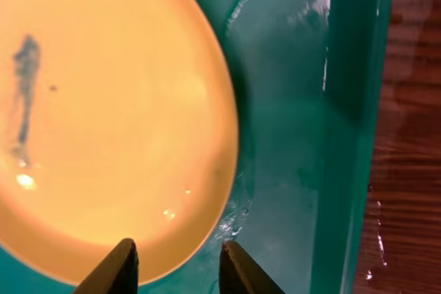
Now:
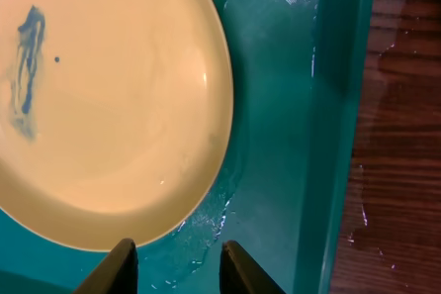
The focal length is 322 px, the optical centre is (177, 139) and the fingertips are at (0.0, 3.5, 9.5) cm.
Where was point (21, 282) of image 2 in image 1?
out of view
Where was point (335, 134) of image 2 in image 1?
[350, 168]
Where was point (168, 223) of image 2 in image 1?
[174, 260]
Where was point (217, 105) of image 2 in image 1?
[221, 136]
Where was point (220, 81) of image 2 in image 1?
[223, 112]
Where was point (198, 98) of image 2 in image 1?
[201, 128]
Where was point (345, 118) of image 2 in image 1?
[360, 151]
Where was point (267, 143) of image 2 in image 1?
[275, 174]
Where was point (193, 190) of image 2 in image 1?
[198, 223]
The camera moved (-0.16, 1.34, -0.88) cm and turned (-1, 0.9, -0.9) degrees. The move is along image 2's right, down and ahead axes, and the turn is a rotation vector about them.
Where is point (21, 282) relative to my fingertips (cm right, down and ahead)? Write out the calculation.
Match in image 1: out of view, so can't triangulate
Estimated depth ≈ 25.0 cm
Right of the camera ≈ -12.2 cm
Down from the camera ≈ 11.3 cm
Offset = (right, down, depth) - fingertips = (-12.2, 11.3, 25.0) - (0.0, 3.5, 9.5) = (-12.2, 7.8, 15.5) cm
Between the fingers? no
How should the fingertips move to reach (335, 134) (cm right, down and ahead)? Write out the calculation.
Match in image 1: (350, 168)
Lens distortion: small
With the camera's turn undone = (350, 168) rotated by (1, -0.9, 0.9) degrees = (343, 165)
Shift in y = 165 - 134 = 31 px
Pixels from centre = 165 - 139 = 26 px
Depth = (focal length * move down - pixels from centre * move ahead) / shift = (322 * 1.34 - 26 * (-0.88)) / 31 = (431.48 - (-22.88)) / 31 = 454.36 / 31 = 14.7 cm
Right of the camera = (x - centre x) * depth / focal length = (335 - 177) * 14.7 / 322 = 7.2 cm
Down from the camera = (y - centre y) * depth / focal length = (134 - 139) * 14.7 / 322 = -0.2 cm
Offset = (right, down, depth) - fingertips = (7.2, -0.2, 14.7) - (0.0, 3.5, 9.5) = (7.2, -3.7, 5.2) cm
Between the fingers? no
